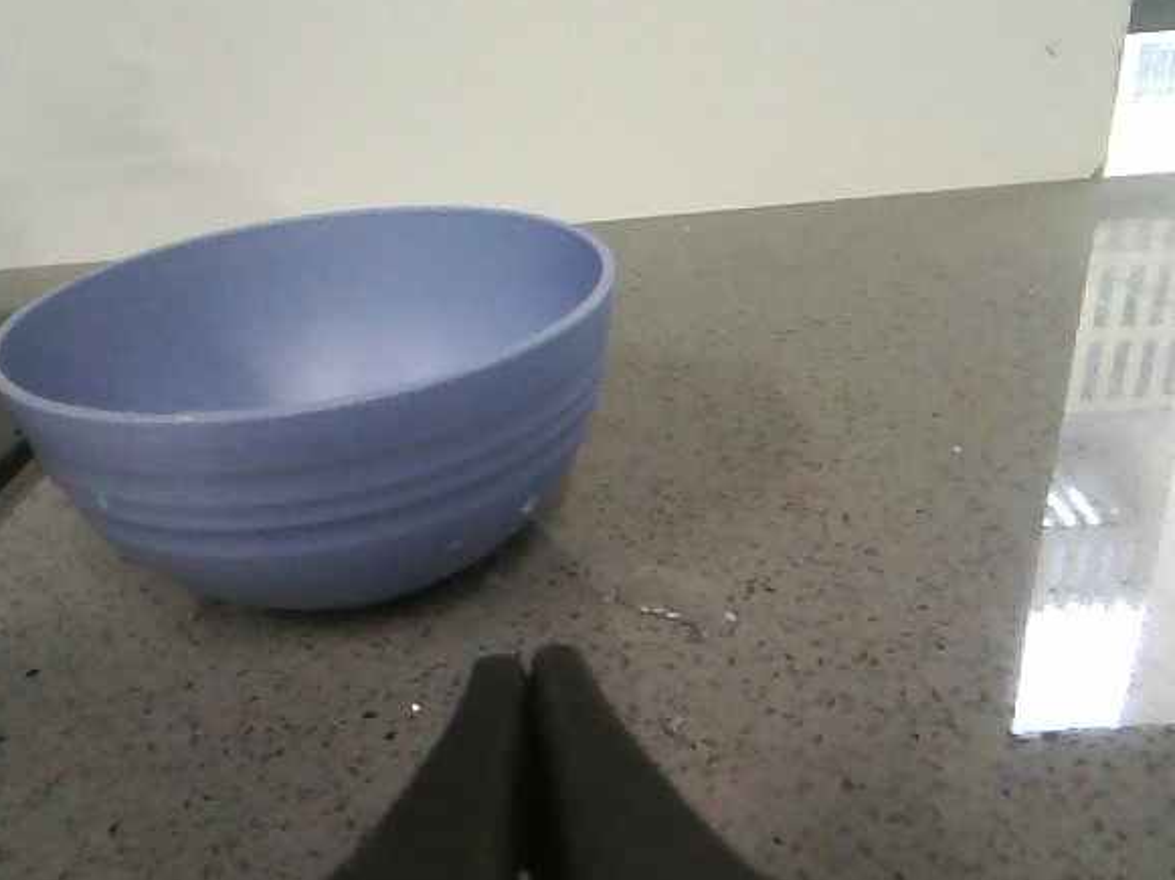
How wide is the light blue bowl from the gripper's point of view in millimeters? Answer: 123 millimeters.
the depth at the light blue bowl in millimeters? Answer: 189 millimeters.
